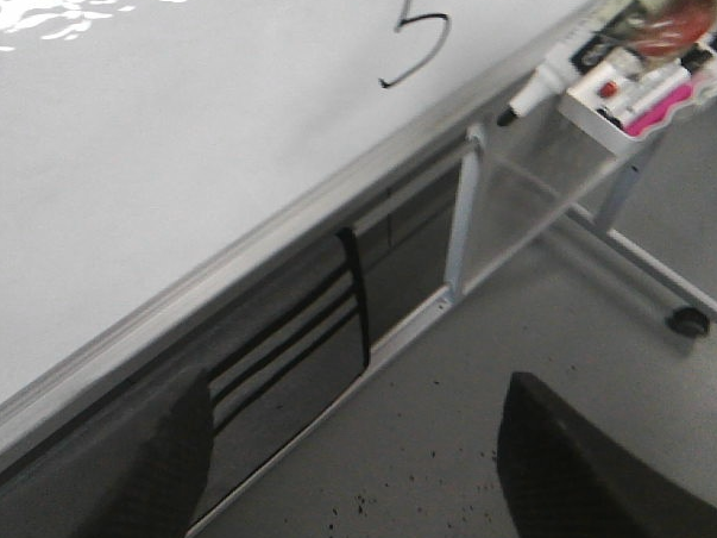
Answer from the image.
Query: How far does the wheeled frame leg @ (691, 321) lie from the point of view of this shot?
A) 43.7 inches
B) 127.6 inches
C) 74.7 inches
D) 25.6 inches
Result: A
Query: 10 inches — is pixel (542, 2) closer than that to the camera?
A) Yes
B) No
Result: B
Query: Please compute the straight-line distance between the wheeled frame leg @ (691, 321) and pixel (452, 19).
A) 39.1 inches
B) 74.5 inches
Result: A
